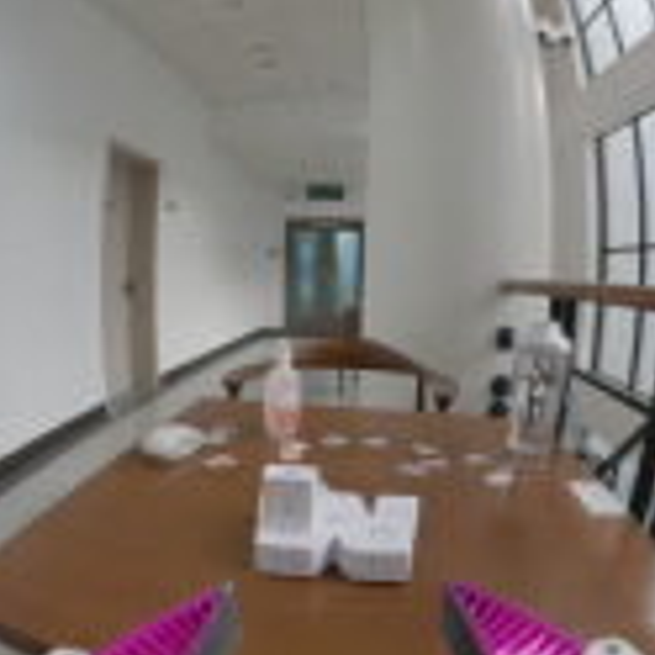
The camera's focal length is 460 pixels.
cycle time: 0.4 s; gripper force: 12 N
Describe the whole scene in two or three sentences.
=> A brown table in a white-walled indoor space holds a white blocky object, a bottle, a clear container, a pale rounded object and a scattering of small flat pieces. A wooden chair stands at the far side of the table, with a corridor leading to doors behind it. Two magenta gripper fingers show at the bottom of the view.
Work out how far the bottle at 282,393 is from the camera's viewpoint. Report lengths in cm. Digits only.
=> 70
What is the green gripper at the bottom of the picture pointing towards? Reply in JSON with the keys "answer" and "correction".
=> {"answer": "the white blocky object on the table", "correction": "the gripper fingers are magenta, not green"}
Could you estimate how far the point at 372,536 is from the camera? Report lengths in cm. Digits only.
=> 36
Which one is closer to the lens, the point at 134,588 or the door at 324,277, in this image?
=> point at 134,588
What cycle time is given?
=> 0.4 s
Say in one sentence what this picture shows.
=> A robot gripper's view across a brown table with a white blocky object and other small items on it, in a white-walled indoor space.
